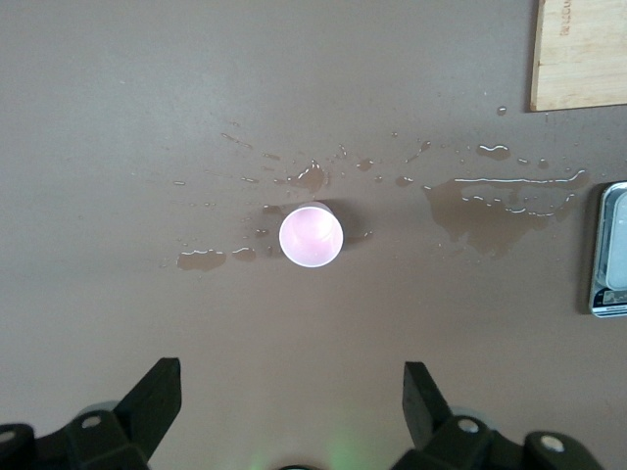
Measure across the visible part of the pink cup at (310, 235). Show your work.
Real size ≈ 7.8 cm
Opposite edges: (297, 208), (325, 264)
Size in pixels = √((325 - 297)² + (264 - 208)²) = 63 px
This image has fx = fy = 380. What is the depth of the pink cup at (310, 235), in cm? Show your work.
Distance = focal length × real size / size in pixels = 380 × 7.8 / 63 = 47.0 cm
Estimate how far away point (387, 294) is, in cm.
57.7
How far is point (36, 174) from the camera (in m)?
0.521
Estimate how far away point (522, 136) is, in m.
0.505
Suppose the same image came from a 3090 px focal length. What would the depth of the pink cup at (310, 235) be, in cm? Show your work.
Distance = focal length × real size / size in pixels = 3090 × 7.8 / 63 = 382.6 cm
